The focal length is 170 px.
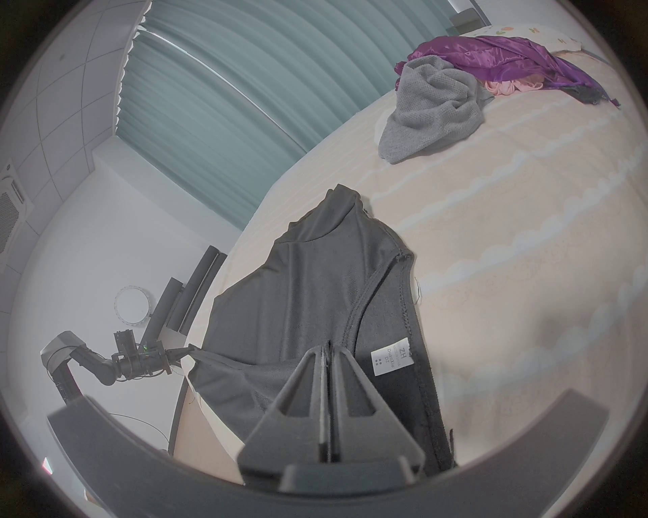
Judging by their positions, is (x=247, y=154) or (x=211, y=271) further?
(x=211, y=271)

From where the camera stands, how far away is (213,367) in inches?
10.76

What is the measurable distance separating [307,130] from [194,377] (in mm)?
1687

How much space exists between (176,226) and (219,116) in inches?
59.95

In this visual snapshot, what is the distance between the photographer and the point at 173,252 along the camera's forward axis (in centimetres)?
185.6

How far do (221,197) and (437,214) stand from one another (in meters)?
2.608

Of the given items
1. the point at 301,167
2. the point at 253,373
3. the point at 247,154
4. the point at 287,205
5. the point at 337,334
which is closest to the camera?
the point at 337,334

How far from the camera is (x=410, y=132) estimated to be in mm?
210

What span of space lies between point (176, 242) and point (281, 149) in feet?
5.956

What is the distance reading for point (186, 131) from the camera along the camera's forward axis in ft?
4.354

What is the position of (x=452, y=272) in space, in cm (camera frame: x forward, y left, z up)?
(11.8, -10.1, -1.1)

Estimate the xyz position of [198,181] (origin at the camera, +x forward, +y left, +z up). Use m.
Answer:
(1.919, 1.684, 1.046)

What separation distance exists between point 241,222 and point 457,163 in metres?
2.755

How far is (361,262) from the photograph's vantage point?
19.1 cm

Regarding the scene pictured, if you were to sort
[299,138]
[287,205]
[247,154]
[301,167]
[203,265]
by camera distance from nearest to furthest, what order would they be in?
[287,205] → [301,167] → [299,138] → [247,154] → [203,265]

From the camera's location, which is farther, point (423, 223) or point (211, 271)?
point (211, 271)

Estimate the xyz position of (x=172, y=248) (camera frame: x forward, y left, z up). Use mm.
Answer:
(1851, 1983, 145)

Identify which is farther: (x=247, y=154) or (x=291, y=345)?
(x=247, y=154)

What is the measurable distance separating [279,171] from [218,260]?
1.457m

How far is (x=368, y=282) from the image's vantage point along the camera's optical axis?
0.164 m

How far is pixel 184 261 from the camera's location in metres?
1.931

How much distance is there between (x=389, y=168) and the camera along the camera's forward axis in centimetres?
26.1

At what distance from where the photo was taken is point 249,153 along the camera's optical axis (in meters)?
1.539
